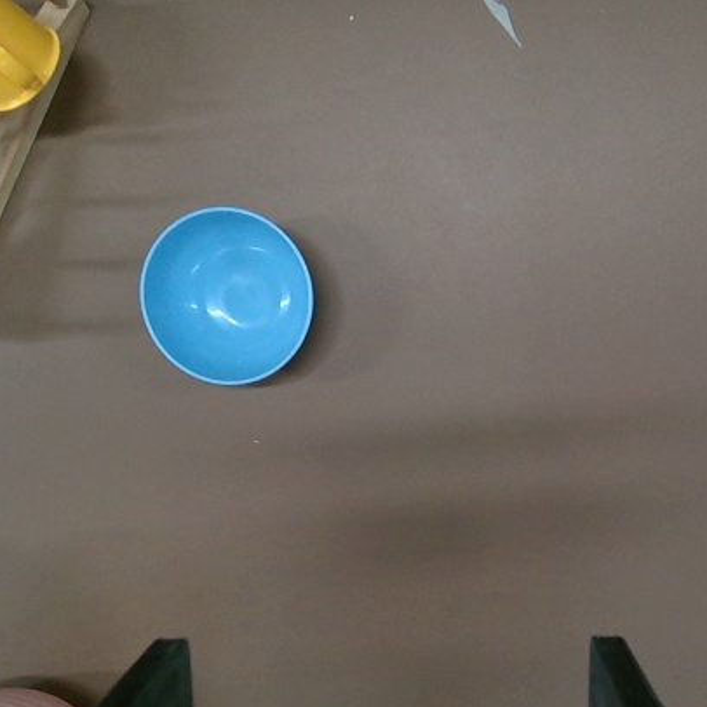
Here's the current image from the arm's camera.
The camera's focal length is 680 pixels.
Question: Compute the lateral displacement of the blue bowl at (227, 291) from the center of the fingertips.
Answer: Best guess: 0.161 m left.

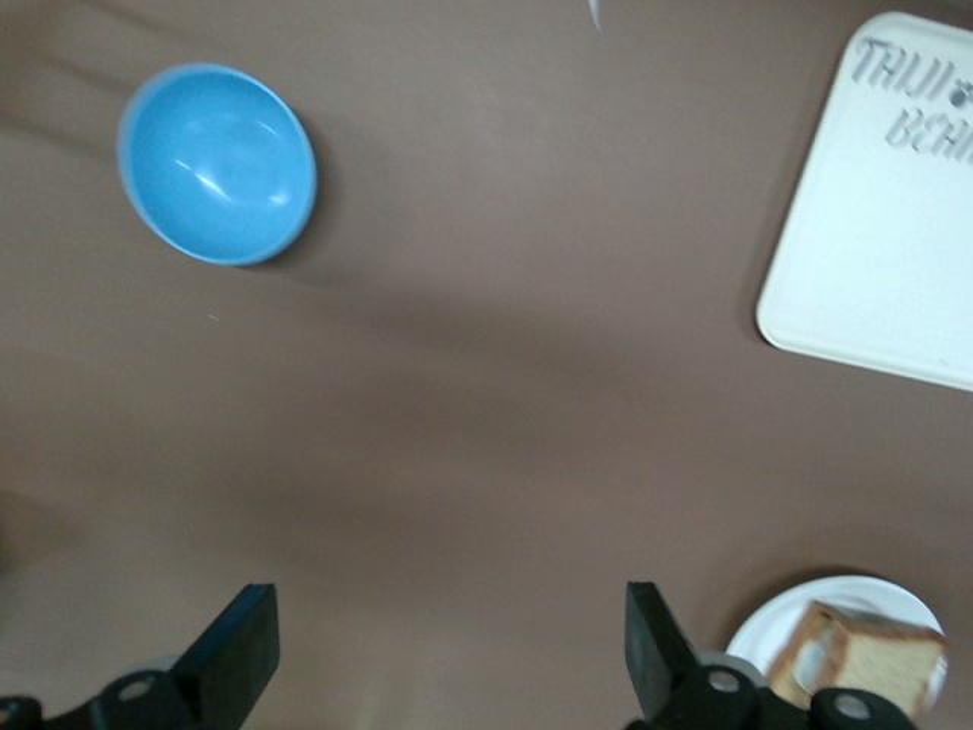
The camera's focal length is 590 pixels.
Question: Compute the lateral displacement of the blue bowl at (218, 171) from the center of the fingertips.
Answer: Best guess: 0.202 m left.

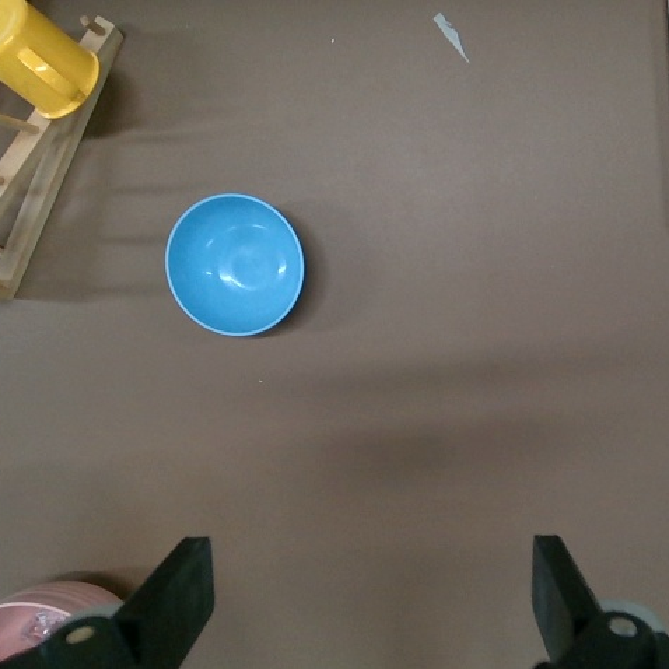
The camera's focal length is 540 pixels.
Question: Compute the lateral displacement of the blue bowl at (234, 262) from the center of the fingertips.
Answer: Best guess: 0.169 m left.

